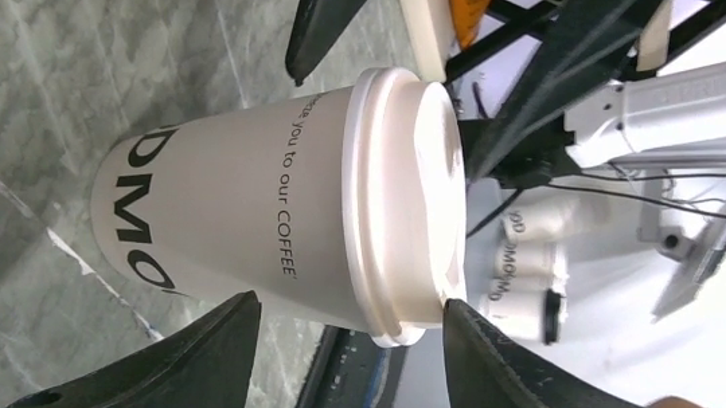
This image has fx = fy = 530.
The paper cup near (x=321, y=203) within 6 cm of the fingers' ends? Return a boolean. true
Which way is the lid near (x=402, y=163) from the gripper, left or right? With respect to the fingers, the lid near (x=402, y=163) is located on the right.
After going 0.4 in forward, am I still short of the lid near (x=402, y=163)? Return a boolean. true
